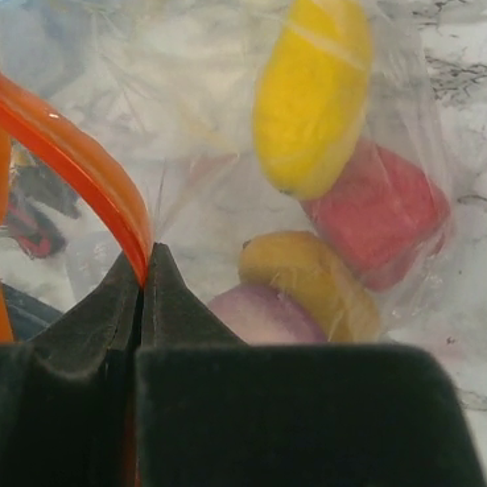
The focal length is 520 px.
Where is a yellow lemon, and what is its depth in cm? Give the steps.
Location: (312, 91)
Edges: (265, 67), (364, 108)
Span in pixels = √((364 - 265)² + (108 - 67)²) = 107 px
Real span ≈ 5.5 cm
Distance from the camera = focal length · real span / span in pixels = 520 · 5.5 / 107 = 26.7 cm
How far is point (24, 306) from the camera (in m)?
0.54
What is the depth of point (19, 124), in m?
0.12
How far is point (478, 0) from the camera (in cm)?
30.7
